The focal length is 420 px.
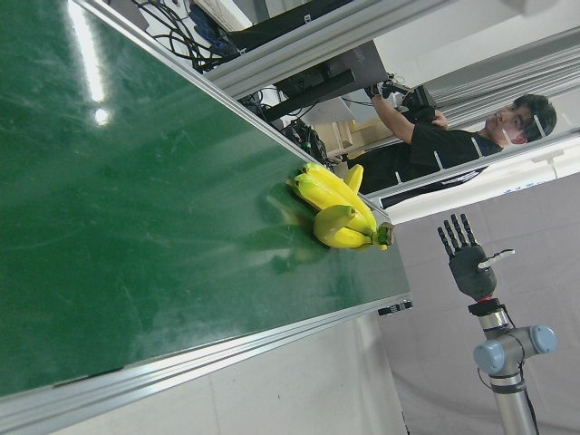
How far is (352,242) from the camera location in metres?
0.721

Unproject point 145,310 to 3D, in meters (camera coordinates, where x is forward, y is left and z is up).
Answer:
(0.263, 0.092, -0.058)

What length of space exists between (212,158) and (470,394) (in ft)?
4.883

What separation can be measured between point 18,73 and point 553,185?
161.9cm

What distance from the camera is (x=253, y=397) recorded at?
72.5 cm

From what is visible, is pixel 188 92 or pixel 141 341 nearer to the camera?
pixel 141 341

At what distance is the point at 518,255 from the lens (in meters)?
1.477

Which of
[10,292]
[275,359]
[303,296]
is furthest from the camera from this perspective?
[275,359]

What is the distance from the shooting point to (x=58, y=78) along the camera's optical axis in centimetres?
25.2

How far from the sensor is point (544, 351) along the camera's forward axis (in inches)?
42.04

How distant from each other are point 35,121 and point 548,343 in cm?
122.2

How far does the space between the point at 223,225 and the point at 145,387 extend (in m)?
0.170

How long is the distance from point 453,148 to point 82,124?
167.9 cm

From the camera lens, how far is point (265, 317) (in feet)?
1.350

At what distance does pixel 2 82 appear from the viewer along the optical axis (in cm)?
21.6

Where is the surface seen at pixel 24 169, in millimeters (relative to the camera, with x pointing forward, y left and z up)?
(212, 136, 25)

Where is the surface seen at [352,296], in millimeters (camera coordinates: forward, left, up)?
(740, -109, -140)

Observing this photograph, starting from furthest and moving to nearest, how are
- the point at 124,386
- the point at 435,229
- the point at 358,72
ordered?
the point at 435,229, the point at 358,72, the point at 124,386

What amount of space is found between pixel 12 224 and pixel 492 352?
1114mm

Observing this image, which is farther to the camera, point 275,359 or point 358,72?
point 358,72

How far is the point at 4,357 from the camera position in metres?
0.179

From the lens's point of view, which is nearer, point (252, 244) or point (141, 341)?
point (141, 341)

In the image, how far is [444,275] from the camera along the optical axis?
1.573m
